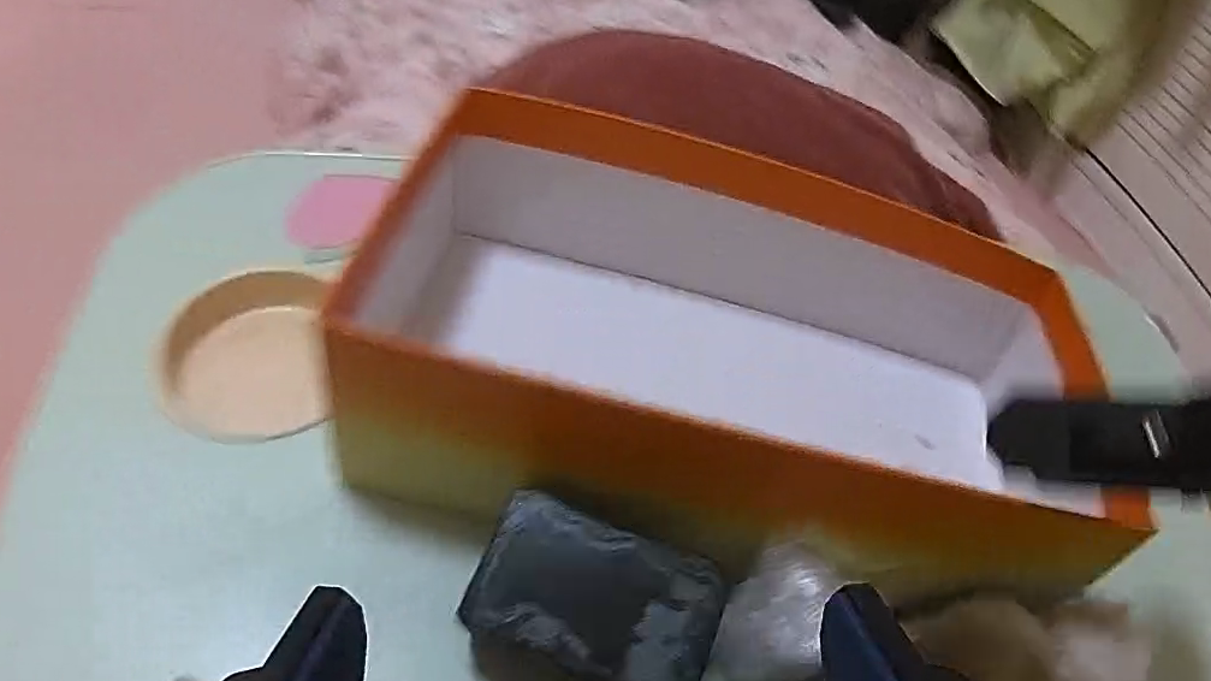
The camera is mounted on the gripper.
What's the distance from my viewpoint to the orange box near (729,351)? Its depth is about 27.5 cm.
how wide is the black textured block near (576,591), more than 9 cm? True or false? False.
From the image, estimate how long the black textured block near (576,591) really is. 5.9 cm or so.
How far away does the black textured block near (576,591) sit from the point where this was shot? It's roughly 17.0 cm from the lens.
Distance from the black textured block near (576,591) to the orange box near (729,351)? About 13.4 cm apart.
